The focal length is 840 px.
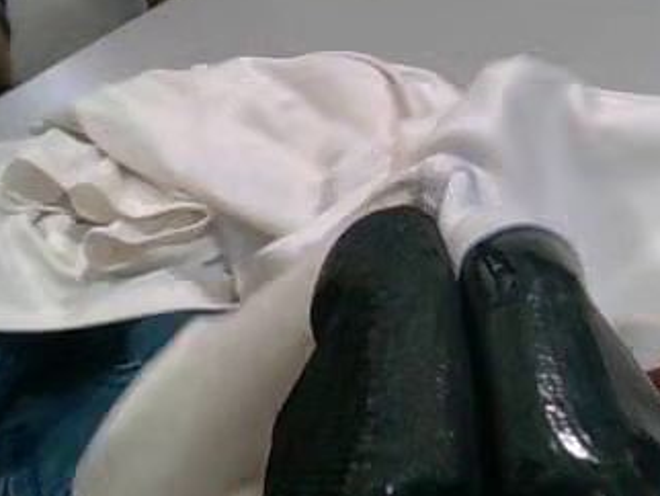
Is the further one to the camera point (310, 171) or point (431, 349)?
point (310, 171)

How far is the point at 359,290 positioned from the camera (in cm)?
7.6

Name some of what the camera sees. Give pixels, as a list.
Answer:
- white cloth (636,162)

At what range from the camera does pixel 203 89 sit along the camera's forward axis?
417 millimetres

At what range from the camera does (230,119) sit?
39.0cm

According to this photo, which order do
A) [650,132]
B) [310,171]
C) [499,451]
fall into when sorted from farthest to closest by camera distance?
[310,171]
[650,132]
[499,451]

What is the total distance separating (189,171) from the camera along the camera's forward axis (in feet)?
1.18

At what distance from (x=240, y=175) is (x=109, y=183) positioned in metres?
0.06

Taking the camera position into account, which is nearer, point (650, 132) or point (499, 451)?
point (499, 451)

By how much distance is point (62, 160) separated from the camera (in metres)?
0.38

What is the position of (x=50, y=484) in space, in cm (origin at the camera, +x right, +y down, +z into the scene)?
(-8.9, 7.5, 27.9)

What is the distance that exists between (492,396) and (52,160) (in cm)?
34.9

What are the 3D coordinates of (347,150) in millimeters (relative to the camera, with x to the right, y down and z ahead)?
(8, -43, 363)

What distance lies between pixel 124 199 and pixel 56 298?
5.4cm

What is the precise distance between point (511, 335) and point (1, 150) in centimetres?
36.1

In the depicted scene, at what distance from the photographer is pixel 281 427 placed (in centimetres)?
7.2

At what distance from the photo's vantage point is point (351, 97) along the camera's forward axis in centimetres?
39.2

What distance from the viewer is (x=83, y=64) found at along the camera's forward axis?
74.7 centimetres
